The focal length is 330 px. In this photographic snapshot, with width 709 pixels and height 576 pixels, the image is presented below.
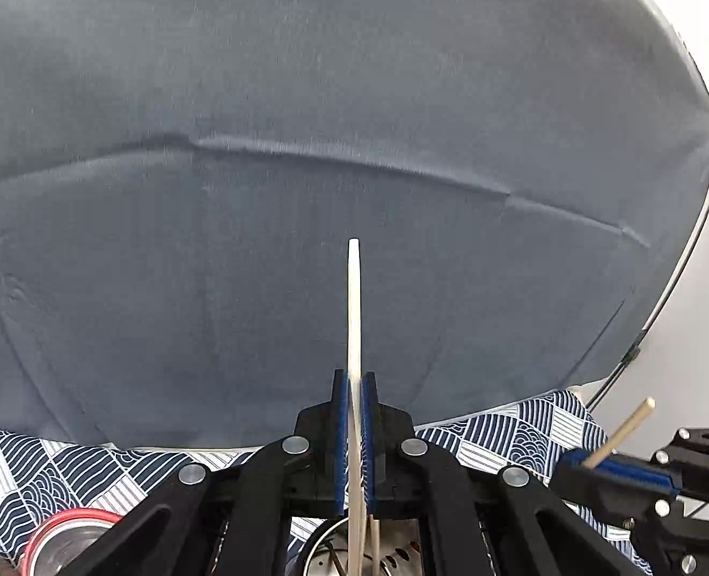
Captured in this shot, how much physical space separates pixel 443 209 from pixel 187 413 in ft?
0.901

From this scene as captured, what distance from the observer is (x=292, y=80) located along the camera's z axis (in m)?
0.139

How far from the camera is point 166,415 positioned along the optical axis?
0.256 metres

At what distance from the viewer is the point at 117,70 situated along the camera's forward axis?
10.4 centimetres

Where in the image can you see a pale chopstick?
(353, 305)

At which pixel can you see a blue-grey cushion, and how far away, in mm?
(299, 165), 167 mm

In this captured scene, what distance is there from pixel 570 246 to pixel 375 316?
207mm

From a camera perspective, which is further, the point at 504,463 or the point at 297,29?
the point at 504,463

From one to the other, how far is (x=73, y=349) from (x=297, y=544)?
270 millimetres

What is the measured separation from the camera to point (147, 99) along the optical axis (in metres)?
0.120

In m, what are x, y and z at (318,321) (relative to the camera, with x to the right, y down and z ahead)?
(-0.026, 0.024, 0.235)

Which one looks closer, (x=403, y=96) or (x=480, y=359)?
(x=403, y=96)

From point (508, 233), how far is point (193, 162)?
0.734ft

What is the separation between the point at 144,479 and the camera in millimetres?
255

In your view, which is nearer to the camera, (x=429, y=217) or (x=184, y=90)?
(x=184, y=90)

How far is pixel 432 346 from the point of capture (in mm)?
294

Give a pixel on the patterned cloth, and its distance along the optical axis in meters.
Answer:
(513, 439), 0.401 meters

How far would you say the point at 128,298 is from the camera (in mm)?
179

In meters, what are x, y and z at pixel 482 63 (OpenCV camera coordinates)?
(0.078, -0.137, 0.156)

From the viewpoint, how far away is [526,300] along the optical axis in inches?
11.73
